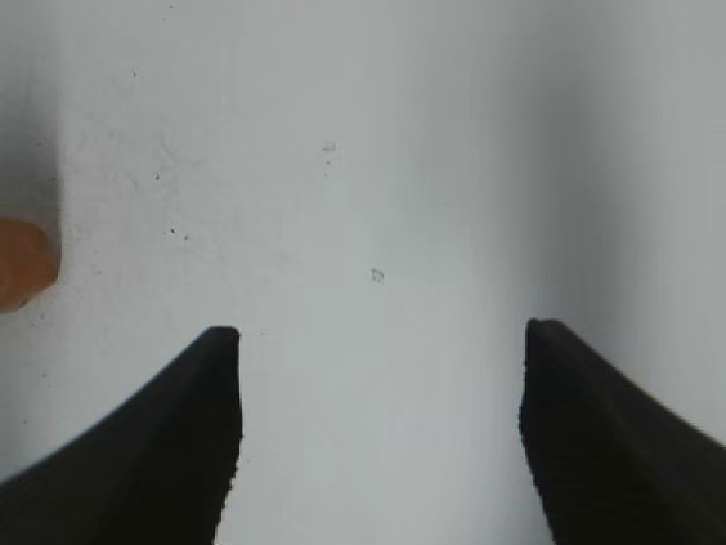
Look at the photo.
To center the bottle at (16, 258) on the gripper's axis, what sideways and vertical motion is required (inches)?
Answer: Go 8.2 inches to the left and 3.5 inches down.
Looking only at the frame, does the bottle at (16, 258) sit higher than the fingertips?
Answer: Yes.
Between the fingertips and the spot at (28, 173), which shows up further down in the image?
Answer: In the image, the fingertips appear further down.
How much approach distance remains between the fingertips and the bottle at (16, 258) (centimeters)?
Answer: That'd be 23.7 centimeters.
